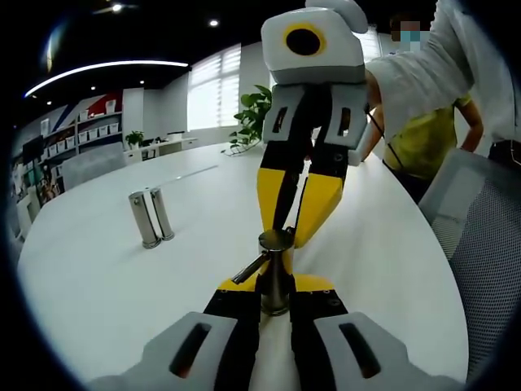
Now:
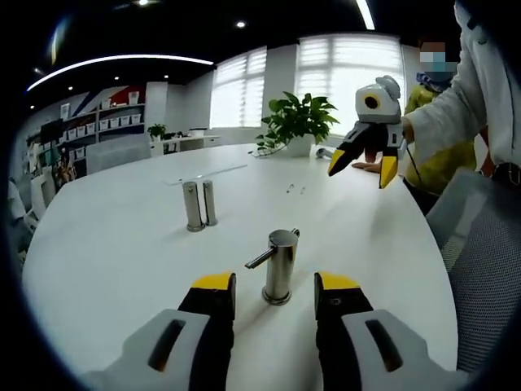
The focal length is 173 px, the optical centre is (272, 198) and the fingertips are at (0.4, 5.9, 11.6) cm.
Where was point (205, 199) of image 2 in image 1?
[155, 211]
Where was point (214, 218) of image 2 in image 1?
[170, 231]
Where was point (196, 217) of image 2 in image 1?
[150, 232]
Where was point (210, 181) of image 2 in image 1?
[158, 189]
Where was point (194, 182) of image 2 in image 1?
[140, 193]
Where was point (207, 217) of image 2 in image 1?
[161, 230]
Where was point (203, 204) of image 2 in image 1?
[154, 216]
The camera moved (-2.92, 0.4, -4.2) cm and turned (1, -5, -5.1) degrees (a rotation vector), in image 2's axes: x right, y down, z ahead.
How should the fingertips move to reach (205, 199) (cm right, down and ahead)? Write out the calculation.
Same point in image 1: (155, 211)
Lens distortion: too large to triangulate
Depth ~ 21.7 cm
Right of the camera ~ -9.0 cm
Down from the camera ~ 0.1 cm
Offset = (right, down, depth) - fingertips = (-9.0, 0.1, 21.7) - (0.4, 5.9, 11.6) = (-9.4, -5.8, 10.1) cm
Between the fingers? no
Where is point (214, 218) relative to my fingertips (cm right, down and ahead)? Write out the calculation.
Same point in image 1: (170, 231)
Lens distortion: too large to triangulate
Depth ~ 23.2 cm
Right of the camera ~ -8.2 cm
Down from the camera ~ 2.8 cm
Offset = (right, down, depth) - fingertips = (-8.2, 2.8, 23.2) - (0.4, 5.9, 11.6) = (-8.6, -3.1, 11.6) cm
Between the fingers? no
